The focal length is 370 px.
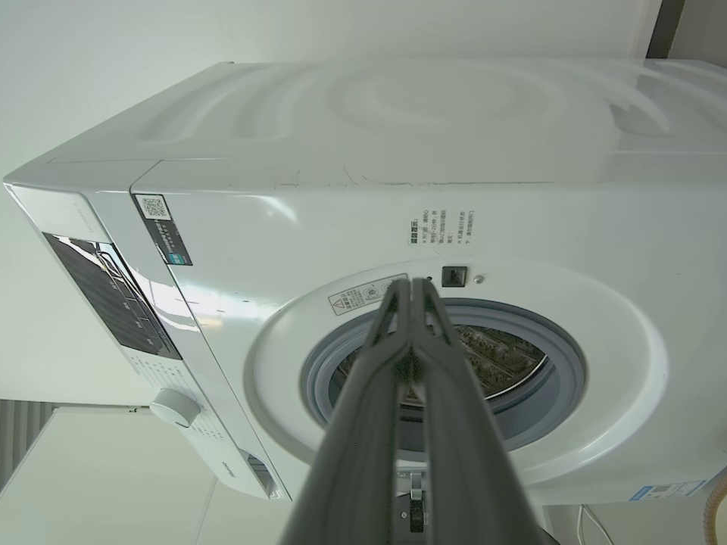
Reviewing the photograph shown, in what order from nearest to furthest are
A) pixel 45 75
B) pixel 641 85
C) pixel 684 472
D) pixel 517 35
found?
1. pixel 641 85
2. pixel 684 472
3. pixel 517 35
4. pixel 45 75

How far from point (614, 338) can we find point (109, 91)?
1051 millimetres

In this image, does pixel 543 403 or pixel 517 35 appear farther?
pixel 517 35

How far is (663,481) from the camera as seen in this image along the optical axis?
0.54 metres

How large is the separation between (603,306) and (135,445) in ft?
5.08

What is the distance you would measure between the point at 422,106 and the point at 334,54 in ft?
1.48

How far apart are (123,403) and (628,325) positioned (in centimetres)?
168.9

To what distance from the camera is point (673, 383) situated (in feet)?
1.24

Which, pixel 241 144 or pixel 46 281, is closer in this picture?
pixel 241 144

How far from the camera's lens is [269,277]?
33.2cm

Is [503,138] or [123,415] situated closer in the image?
[503,138]

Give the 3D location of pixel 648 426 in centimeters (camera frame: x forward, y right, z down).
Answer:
(43.8, 36.6, 19.9)

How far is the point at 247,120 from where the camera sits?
0.40m

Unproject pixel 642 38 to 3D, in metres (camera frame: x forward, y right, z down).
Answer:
(0.655, 0.545, -0.461)

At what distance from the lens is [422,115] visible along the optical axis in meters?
0.39

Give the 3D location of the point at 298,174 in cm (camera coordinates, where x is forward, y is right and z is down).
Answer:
(28.9, -4.8, -7.4)

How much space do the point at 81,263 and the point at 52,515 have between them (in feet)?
4.43

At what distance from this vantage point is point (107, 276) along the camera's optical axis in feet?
1.20

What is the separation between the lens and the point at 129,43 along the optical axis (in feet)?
2.57

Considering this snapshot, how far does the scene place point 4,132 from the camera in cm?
93.8

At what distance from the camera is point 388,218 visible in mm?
281

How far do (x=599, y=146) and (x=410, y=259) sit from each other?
0.19 meters

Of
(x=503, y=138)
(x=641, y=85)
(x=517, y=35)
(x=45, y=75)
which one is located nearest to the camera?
(x=503, y=138)
